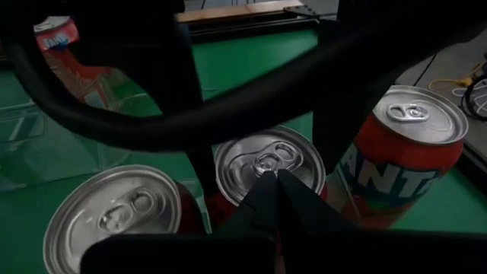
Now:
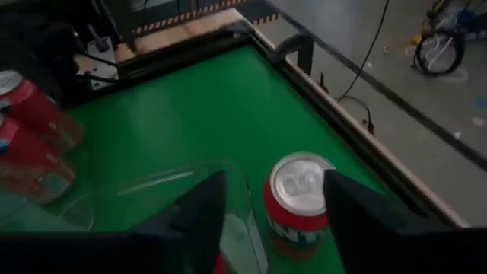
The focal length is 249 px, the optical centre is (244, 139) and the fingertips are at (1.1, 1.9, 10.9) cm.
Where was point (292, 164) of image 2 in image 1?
[401, 96]
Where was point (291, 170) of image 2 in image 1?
[400, 100]
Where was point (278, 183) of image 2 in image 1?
[381, 109]
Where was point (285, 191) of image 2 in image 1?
[389, 116]
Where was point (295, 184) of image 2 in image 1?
[403, 112]
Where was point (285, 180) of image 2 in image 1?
[390, 107]
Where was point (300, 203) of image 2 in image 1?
[414, 131]
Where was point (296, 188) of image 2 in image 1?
[404, 116]
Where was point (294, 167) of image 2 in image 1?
[404, 98]
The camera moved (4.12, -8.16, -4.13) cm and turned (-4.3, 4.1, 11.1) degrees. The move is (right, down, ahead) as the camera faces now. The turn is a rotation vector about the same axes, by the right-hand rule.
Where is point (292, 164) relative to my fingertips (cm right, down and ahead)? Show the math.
In image 1: (401, 96)
Lens distortion: small
Without the rotation = (401, 96) rotated by (4.3, -4.1, -11.1) degrees = (367, 51)
Disparity in y = 51 - 164 = -113 px
Pixels from centre = 51 - 139 = -88 px
Depth = (focal length * move down - pixels from centre * move ahead) / disparity = (249 * (-8.16) - (-88) * (-4.13)) / (-113) = (-2031.84 - 363.44) / (-113) = -2395.28 / (-113) = 21.2 cm
Right of the camera = (x - centre x) * depth / focal length = (292 - 244) * 21.2 / 249 = 4.1 cm
Down from the camera = (y - centre y) * depth / focal length = (164 - 139) * 21.2 / 249 = 2.1 cm
Offset = (right, down, depth) - fingertips = (4.1, 2.1, 21.2) - (1.1, 1.9, 10.9) = (3.0, 0.2, 10.3) cm
Is that point where the fingertips would close? no
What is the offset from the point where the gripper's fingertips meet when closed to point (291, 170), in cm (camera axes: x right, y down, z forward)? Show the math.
In image 1: (400, 100)
Lens distortion: small
Without the rotation = (400, 100) rotated by (4.3, -4.1, -11.1) degrees = (367, 55)
Disparity in y = 55 - 170 = -115 px
Pixels from centre = 55 - 139 = -84 px
Depth = (focal length * move down - pixels from centre * move ahead) / disparity = (249 * (-8.16) - (-84) * (-4.13)) / (-115) = (-2031.84 - 346.92) / (-115) = -2378.76 / (-115) = 20.7 cm
Right of the camera = (x - centre x) * depth / focal length = (291 - 244) * 20.7 / 249 = 3.9 cm
Down from the camera = (y - centre y) * depth / focal length = (170 - 139) * 20.7 / 249 = 2.6 cm
Offset = (right, down, depth) - fingertips = (3.9, 2.6, 20.7) - (1.1, 1.9, 10.9) = (2.8, 0.7, 9.8) cm
Is that point where the fingertips would close? no
